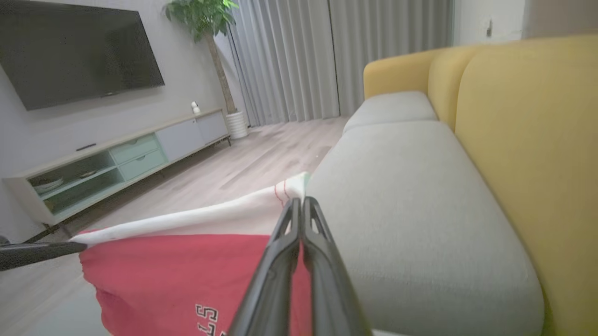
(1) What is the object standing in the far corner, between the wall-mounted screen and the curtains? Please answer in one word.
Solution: Plant
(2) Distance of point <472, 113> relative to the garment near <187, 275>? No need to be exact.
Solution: 110 cm
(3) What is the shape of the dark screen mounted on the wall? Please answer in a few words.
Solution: A flat, wide rectangle
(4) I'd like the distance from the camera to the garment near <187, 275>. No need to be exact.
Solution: 16 cm
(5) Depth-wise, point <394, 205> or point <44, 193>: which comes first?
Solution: Point <394, 205>
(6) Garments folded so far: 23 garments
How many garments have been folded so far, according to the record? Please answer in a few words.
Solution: 23 garments
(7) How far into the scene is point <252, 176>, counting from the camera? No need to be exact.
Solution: 196 cm
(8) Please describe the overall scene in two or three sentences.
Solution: The photograph shows a living room with a light wooden floor, a yellow and grey sofa on the right, and a low cabinet beneath a wall-mounted screen on the left. A tall potted plant and grey curtains are at the back of the room. In the foreground, a dark gripper is holding a red and white piece of fabric.
